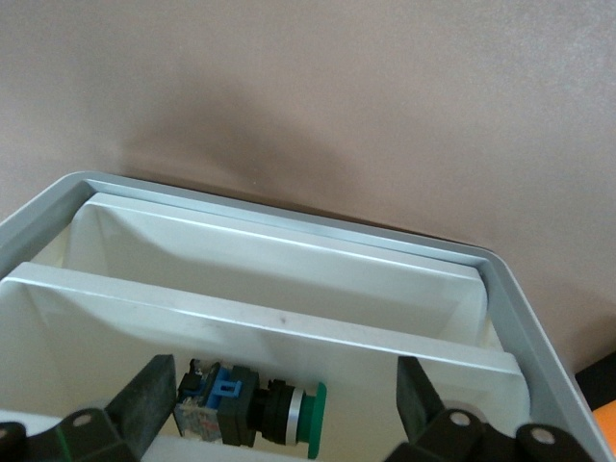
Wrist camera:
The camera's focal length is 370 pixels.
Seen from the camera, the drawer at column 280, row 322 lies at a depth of 18.3 centimeters.
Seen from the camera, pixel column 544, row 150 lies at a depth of 20.6 centimeters.
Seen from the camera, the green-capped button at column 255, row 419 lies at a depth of 19.5 centimeters.
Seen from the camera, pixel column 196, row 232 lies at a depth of 23.5 centimeters.
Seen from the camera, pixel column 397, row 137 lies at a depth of 21.3 centimeters.
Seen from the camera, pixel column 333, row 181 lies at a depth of 23.4 centimeters.
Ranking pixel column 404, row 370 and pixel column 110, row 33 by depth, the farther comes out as pixel column 110, row 33.
